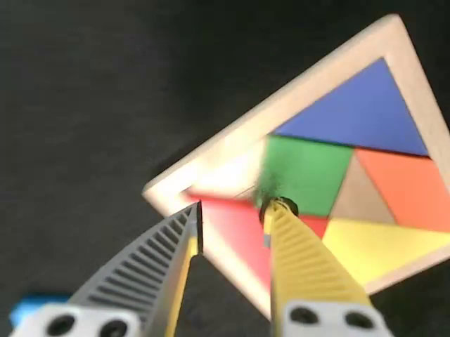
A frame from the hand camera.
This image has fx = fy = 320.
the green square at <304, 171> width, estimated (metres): 0.03
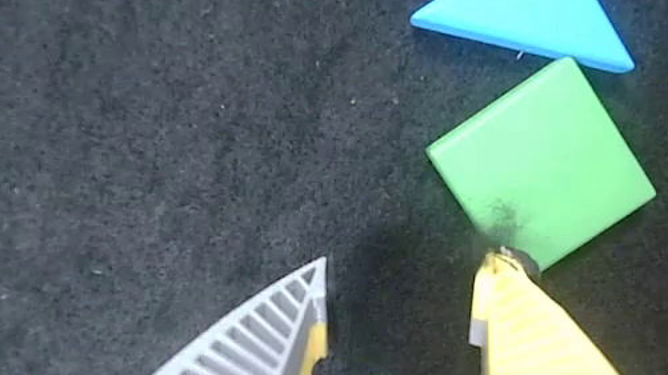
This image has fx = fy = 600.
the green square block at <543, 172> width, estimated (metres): 0.03
